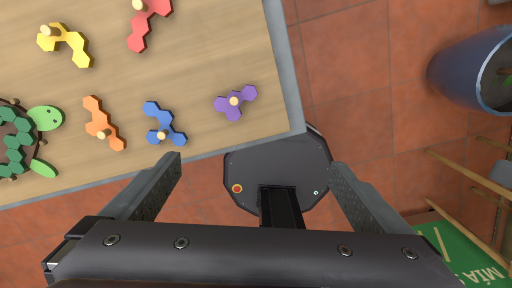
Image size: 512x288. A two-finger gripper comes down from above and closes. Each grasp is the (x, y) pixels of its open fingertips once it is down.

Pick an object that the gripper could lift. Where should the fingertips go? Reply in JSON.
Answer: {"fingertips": [[224, 86], [249, 112]]}

